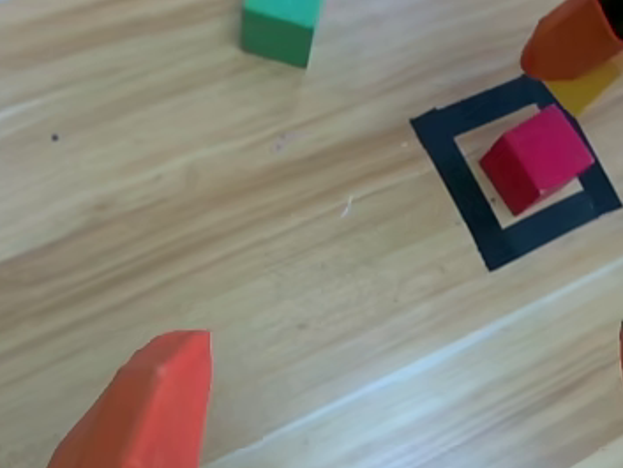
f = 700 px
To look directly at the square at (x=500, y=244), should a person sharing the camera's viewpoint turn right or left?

Right.

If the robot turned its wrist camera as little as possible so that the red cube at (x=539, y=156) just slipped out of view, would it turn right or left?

Left.

